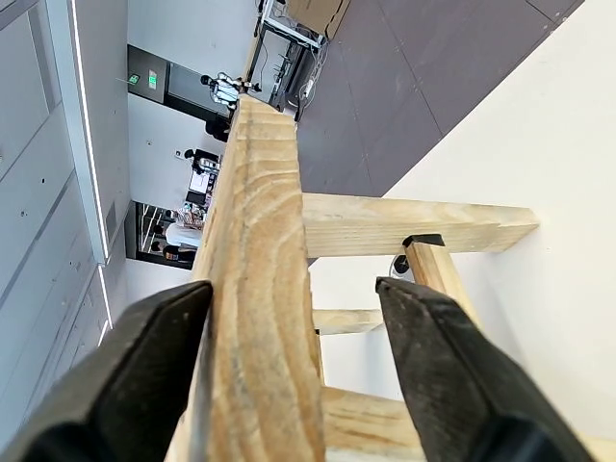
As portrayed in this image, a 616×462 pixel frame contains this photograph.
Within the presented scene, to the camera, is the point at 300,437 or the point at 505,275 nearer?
the point at 300,437

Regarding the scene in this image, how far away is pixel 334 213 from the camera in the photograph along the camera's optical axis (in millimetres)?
162

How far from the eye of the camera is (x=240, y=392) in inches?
2.65

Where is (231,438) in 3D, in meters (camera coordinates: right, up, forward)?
(-0.015, -0.039, 0.063)

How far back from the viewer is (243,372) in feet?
0.228

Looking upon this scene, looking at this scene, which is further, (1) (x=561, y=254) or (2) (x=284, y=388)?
(1) (x=561, y=254)

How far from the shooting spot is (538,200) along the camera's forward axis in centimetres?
22.6

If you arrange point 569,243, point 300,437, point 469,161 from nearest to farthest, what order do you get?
point 300,437
point 569,243
point 469,161

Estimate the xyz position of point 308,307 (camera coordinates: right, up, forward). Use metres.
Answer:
(0.002, -0.014, 0.082)

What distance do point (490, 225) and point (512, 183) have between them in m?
0.077

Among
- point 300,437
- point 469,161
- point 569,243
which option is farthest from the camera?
point 469,161

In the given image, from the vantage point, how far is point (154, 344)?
64mm

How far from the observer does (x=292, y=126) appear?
0.139 meters

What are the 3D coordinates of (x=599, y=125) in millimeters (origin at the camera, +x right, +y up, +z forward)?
(205, 91, 199)

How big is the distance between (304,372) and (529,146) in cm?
27.7

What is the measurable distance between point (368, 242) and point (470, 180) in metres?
0.177

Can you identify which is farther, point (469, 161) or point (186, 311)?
point (469, 161)

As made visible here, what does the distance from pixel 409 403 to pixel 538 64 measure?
31.0 centimetres

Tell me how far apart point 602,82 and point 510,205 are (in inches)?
3.88

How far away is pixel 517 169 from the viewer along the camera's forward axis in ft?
0.803

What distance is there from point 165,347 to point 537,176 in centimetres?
28.4

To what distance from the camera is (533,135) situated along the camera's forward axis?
0.238 m

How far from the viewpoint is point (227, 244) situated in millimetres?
91
